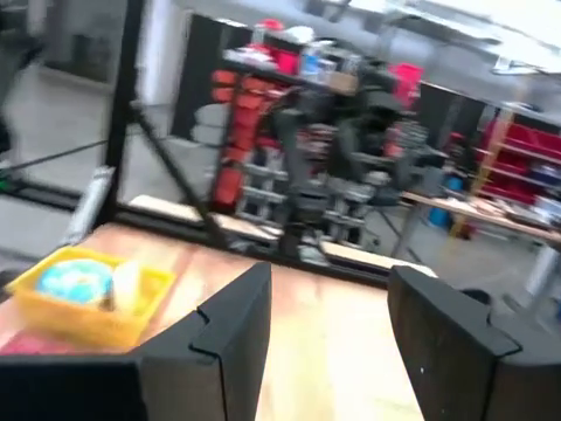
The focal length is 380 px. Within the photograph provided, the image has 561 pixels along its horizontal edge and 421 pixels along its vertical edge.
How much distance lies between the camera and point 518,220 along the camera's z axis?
2.346 meters

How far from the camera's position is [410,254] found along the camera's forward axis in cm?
328.9

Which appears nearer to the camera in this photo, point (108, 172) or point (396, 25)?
point (108, 172)

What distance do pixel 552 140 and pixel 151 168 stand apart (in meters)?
4.438

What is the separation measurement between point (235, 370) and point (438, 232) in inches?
174.90

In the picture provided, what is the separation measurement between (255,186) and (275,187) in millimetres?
133

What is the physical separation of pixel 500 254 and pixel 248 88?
10.722 ft

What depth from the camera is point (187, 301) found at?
1.852 ft

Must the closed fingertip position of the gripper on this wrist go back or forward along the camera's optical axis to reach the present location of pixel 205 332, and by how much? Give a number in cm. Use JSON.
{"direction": "back", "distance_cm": 4.4}

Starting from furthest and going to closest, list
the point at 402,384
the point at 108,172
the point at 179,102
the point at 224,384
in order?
the point at 179,102, the point at 108,172, the point at 402,384, the point at 224,384

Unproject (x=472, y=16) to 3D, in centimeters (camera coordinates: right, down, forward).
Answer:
(222.1, -223.2, 425.7)

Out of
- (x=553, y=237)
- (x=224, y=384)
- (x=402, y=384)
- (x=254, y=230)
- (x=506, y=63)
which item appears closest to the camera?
(x=224, y=384)

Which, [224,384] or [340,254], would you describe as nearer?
[224,384]

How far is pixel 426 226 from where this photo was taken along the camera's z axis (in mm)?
4225

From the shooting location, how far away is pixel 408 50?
481.2 cm

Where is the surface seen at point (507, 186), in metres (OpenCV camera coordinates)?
(2.584, -0.271, 4.183)

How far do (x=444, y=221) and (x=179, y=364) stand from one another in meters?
4.528

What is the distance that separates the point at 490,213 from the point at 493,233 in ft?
7.912

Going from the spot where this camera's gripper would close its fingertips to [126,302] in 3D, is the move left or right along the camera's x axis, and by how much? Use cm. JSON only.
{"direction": "left", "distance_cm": 18.9}

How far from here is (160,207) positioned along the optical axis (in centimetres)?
83.5

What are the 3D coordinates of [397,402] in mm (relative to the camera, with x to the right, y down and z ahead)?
(151, 246, 474)

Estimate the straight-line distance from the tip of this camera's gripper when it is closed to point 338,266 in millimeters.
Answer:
680

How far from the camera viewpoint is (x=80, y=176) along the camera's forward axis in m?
2.952

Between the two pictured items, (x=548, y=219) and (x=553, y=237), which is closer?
(x=553, y=237)

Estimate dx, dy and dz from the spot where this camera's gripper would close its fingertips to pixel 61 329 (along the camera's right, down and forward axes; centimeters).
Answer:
(-25.9, 11.4, 31.7)

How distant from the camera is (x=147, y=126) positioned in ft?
2.197

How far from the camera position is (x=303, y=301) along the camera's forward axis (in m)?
0.648
